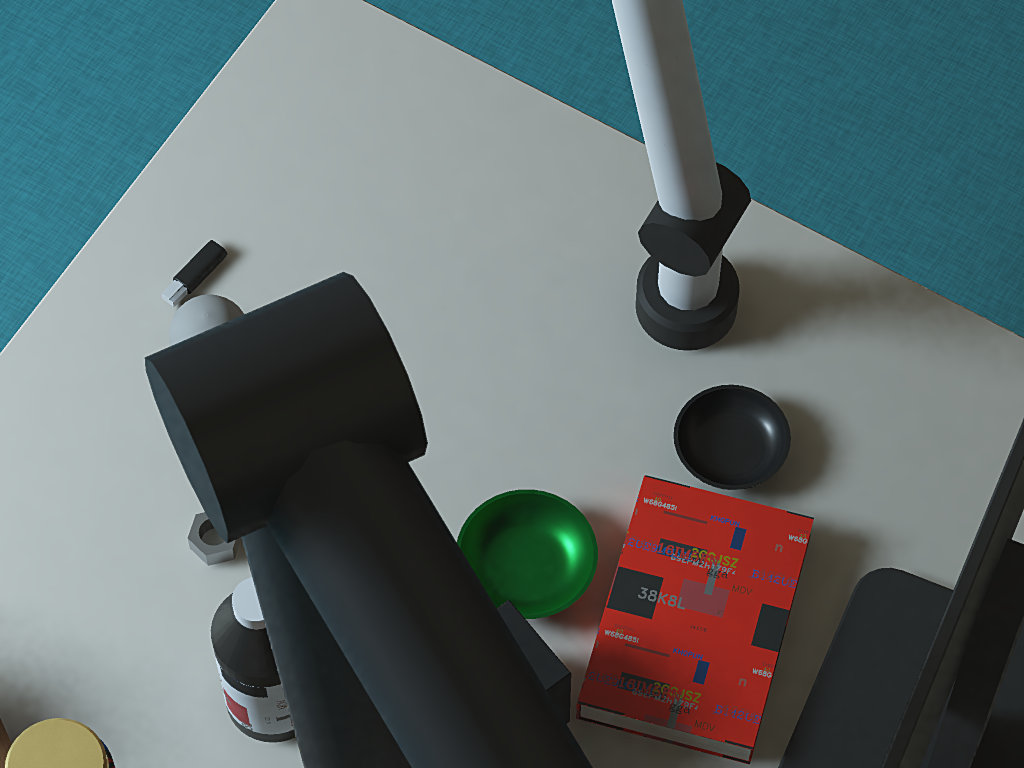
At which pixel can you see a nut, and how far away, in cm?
(206, 550), 211.3 cm

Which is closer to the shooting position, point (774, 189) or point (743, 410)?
point (743, 410)

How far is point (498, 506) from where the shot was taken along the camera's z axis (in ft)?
6.977

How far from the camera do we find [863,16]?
3.197 m

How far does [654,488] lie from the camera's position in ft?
6.960

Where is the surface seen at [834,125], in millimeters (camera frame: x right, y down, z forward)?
(324, -260, 3136)

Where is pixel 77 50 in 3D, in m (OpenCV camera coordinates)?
(-0.443, -0.340, 3.181)

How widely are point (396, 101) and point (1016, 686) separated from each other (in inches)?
24.76

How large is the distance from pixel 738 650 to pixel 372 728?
1.719 feet

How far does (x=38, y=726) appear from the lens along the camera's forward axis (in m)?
1.920

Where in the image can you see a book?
(695, 619)

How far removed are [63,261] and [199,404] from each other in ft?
5.653

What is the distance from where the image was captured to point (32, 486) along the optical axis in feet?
7.070

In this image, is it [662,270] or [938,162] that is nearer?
[662,270]

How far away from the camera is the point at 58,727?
6.297ft

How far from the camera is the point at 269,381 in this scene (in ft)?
4.527

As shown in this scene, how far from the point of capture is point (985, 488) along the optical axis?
215.2 centimetres

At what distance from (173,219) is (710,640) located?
0.509 meters

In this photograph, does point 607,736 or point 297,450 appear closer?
point 297,450
